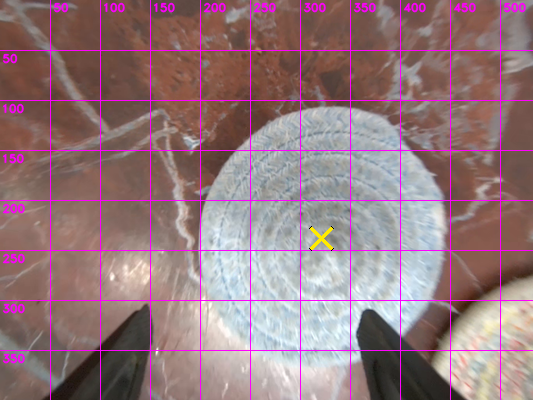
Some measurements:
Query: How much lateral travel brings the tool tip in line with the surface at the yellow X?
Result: Right by 2.9 centimetres
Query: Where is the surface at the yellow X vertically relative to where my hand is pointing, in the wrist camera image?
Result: Up by 1.6 centimetres
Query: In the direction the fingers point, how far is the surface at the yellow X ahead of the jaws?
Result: Around 2.6 centimetres
